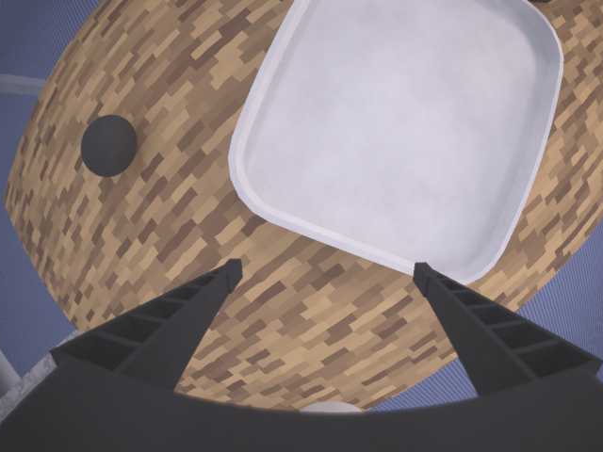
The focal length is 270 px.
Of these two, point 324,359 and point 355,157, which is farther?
point 324,359

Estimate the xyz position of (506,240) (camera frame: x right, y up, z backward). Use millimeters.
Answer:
(178, -13, -189)

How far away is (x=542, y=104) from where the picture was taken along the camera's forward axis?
0.166m

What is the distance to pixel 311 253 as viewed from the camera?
23.3 centimetres

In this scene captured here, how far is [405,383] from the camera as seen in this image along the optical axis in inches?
10.38

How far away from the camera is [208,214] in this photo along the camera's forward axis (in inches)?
9.19

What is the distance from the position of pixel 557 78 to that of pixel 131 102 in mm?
414

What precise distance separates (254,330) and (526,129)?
1.099ft

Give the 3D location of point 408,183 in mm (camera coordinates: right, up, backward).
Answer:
(87, 35, -207)

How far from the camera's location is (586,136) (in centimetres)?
16.9

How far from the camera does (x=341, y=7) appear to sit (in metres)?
0.174

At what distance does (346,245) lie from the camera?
20.4cm

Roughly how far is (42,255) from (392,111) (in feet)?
1.623

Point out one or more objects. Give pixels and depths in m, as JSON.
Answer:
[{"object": "ball", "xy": [108, 145], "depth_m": 0.177}, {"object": "tray", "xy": [400, 127], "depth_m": 0.196}]

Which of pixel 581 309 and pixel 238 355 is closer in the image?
pixel 238 355

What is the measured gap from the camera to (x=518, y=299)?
0.738 feet

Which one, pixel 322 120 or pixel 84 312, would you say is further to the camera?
pixel 84 312

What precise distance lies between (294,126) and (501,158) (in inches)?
7.33
